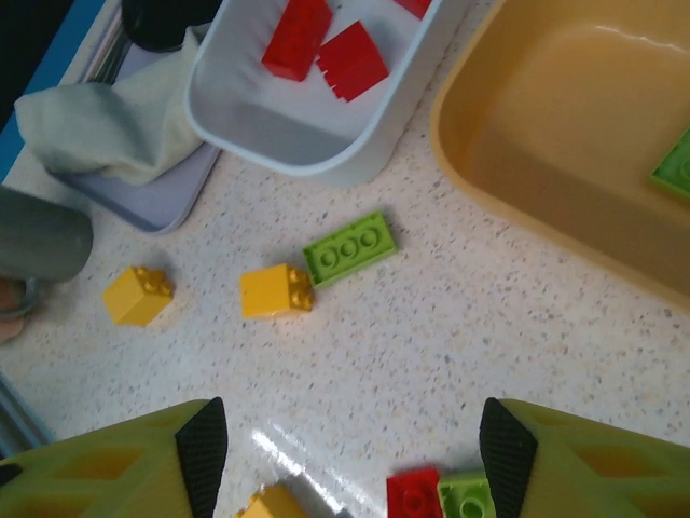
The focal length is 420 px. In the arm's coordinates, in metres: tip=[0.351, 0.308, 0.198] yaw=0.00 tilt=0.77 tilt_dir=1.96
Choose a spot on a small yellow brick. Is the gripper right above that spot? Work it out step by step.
Small yellow brick: at (140, 294)
Spot straight below the gripper: (456, 385)
Offset right in the image ≈ -0.234 m
Offset up in the image ≈ 0.069 m
Image right, in the arm's axes = (cos(yaw), sin(yaw)) = (cos(0.00), sin(0.00)) = (1.000, 0.000)
Image up, in the arm's axes = (-sin(yaw), cos(yaw)) = (0.000, 1.000)
Move = offset right × image right + offset up × image up = -0.234 × (1.000, 0.000) + 0.069 × (0.000, 1.000) = (-0.234, 0.069) m
Target = tip + move = (0.351, 0.308) + (-0.234, 0.069) = (0.117, 0.377) m
Distance to move = √((-0.234)² + 0.069²) = 0.244 m
Lined up (within 0.02 m)? 0.244 ≥ 0.02, so no
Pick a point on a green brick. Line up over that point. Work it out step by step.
Green brick: at (362, 243)
Spot straight below the gripper: (456, 385)
Offset right in the image ≈ -0.056 m
Offset up in the image ≈ 0.095 m
Image right, in the arm's axes = (cos(yaw), sin(yaw)) = (cos(0.00), sin(0.00)) = (1.000, 0.000)
Image up, in the arm's axes = (-sin(yaw), cos(yaw)) = (0.000, 1.000)
Move = offset right × image right + offset up × image up = -0.056 × (1.000, 0.000) + 0.095 × (0.000, 1.000) = (-0.056, 0.095) m
Target = tip + move = (0.351, 0.308) + (-0.056, 0.095) = (0.295, 0.403) m
Distance to move = √((-0.056)² + 0.095²) = 0.110 m
Lined up before the move (within 0.02 m)? 0.110 ≥ 0.02, so no
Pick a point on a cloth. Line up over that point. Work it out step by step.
Cloth: at (125, 130)
Spot straight below the gripper: (456, 385)
Offset right in the image ≈ -0.266 m
Offset up in the image ≈ 0.217 m
Image right, in the arm's axes = (cos(yaw), sin(yaw)) = (cos(0.00), sin(0.00)) = (1.000, 0.000)
Image up, in the arm's axes = (-sin(yaw), cos(yaw)) = (0.000, 1.000)
Move = offset right × image right + offset up × image up = -0.266 × (1.000, 0.000) + 0.217 × (0.000, 1.000) = (-0.266, 0.217) m
Target = tip + move = (0.351, 0.308) + (-0.266, 0.217) = (0.085, 0.525) m
Distance to move = √((-0.266)² + 0.217²) = 0.343 m
Lined up before the move (within 0.02 m)? 0.343 ≥ 0.02, so no
